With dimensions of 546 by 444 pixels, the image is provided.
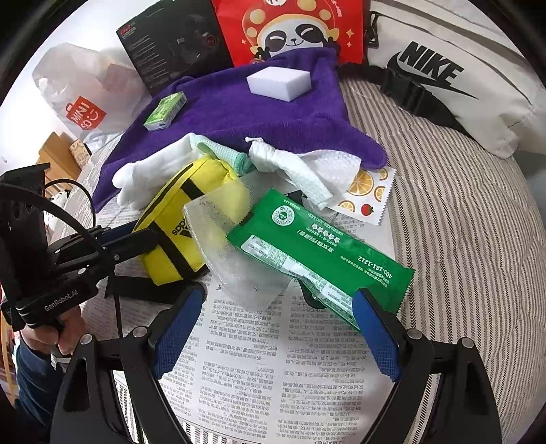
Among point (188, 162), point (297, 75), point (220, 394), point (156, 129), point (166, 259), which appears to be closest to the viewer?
point (220, 394)

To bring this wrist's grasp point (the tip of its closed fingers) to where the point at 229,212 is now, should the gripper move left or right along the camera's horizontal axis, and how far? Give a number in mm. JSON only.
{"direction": "left", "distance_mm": 36}

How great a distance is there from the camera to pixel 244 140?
0.592 ft

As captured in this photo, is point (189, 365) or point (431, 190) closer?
point (189, 365)

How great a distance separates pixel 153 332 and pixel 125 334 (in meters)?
0.131

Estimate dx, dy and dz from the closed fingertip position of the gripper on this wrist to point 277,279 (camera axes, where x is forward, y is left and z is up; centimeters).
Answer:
(1.2, 0.1, 0.4)

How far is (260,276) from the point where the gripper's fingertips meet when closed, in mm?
18

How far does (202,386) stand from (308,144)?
21.2 centimetres

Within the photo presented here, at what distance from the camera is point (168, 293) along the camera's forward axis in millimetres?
153

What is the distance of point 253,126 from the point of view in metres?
0.173

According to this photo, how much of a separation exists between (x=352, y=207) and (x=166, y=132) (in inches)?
11.64

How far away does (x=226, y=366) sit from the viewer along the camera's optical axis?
0.120 meters

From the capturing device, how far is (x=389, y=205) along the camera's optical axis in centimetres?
15.3

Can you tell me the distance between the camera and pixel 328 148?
166 millimetres

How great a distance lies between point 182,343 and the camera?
0.082 meters

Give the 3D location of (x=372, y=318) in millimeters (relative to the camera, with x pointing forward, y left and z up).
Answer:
(86, -44, -40)

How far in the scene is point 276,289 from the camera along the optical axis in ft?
0.459

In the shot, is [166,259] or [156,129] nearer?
[166,259]

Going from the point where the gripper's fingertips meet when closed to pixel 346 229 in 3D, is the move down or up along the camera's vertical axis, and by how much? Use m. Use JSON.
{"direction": "up", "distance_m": 0.039}

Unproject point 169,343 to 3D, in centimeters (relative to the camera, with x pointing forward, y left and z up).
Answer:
(7.1, 4.5, -4.7)

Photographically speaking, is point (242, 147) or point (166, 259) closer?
point (166, 259)

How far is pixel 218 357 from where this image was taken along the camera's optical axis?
4.90 inches

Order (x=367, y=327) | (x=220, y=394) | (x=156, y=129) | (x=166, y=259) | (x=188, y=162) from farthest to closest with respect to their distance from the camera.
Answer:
(x=156, y=129), (x=188, y=162), (x=166, y=259), (x=220, y=394), (x=367, y=327)

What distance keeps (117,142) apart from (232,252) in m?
0.440

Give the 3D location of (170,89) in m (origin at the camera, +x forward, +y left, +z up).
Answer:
(0.294, 0.204, 0.272)

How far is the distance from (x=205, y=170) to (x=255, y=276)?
0.094 metres

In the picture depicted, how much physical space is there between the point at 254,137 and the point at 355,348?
186mm
